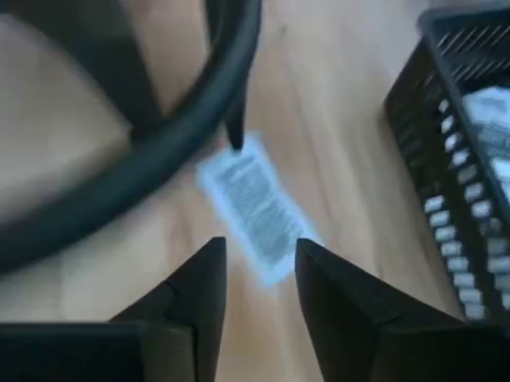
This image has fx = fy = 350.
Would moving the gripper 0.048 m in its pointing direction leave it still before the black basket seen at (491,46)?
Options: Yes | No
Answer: Yes
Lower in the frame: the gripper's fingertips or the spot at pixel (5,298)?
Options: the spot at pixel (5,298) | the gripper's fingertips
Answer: the spot at pixel (5,298)
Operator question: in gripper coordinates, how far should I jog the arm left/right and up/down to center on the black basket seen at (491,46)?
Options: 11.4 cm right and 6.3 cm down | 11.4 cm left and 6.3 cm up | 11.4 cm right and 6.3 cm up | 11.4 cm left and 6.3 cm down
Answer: 11.4 cm right and 6.3 cm up
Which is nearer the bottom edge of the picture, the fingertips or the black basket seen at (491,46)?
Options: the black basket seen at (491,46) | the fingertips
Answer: the fingertips
